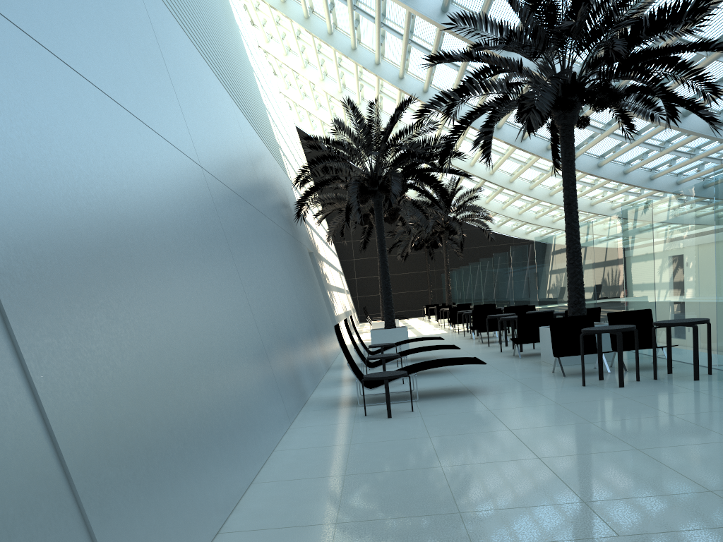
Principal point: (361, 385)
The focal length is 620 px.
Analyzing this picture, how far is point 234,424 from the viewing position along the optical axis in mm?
5319

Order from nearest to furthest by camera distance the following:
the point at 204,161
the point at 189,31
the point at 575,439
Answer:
1. the point at 575,439
2. the point at 204,161
3. the point at 189,31

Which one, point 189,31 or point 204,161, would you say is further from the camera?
point 189,31

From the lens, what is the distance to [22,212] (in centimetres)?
296

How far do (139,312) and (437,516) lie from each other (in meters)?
2.36

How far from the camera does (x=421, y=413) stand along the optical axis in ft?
25.1

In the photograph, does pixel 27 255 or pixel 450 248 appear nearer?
pixel 27 255

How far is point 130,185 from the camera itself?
15.1 feet

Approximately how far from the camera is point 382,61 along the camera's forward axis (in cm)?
2147

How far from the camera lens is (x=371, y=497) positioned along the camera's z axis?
4.57 m

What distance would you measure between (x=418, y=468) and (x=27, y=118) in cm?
367

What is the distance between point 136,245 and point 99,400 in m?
1.65

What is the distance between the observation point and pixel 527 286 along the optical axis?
61.9ft

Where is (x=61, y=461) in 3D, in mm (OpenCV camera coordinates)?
(-1298, 327, 2659)

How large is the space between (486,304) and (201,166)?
658 inches

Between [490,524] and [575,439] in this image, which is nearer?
[490,524]

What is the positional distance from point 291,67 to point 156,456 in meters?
27.9

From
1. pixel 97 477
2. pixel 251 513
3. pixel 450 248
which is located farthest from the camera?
pixel 450 248

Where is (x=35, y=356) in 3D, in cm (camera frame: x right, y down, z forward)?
(-142, -13, 269)

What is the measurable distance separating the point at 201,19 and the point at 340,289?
19.1 meters

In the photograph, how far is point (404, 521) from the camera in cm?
403

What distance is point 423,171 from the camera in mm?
16319

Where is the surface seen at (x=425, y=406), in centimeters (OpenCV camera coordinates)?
(84, 28, 806)
